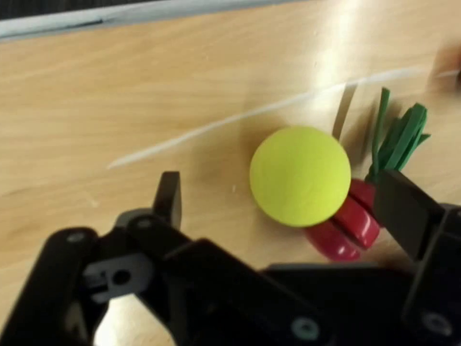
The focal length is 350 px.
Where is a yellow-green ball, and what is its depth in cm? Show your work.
Pixel: (300, 166)
Edge pixels: (249, 176), (350, 176)
Size in the image = 350 - 249 = 101 px
Physical size ≈ 5.7 cm
Depth = focal length * physical size / size in the image = 350 * 5.7 / 101 = 19.8 cm
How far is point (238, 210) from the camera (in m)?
0.242
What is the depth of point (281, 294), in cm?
7.5
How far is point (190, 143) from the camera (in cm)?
21.9
